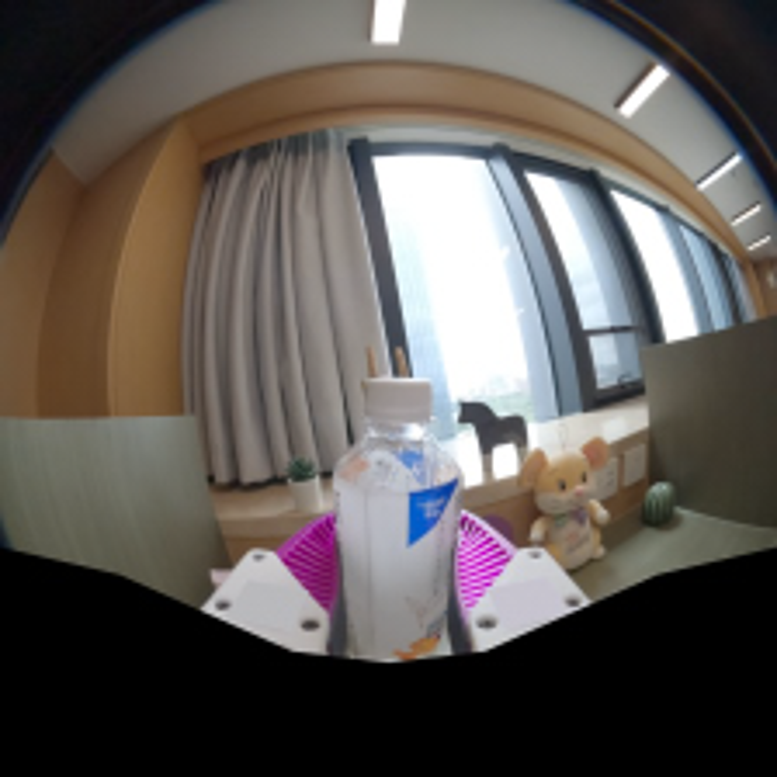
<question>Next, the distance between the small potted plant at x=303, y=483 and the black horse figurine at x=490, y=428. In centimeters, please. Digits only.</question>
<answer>37.2</answer>
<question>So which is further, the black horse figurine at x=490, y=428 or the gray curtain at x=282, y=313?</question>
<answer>gray curtain</answer>
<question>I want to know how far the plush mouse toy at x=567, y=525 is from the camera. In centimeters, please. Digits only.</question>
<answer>42.2</answer>
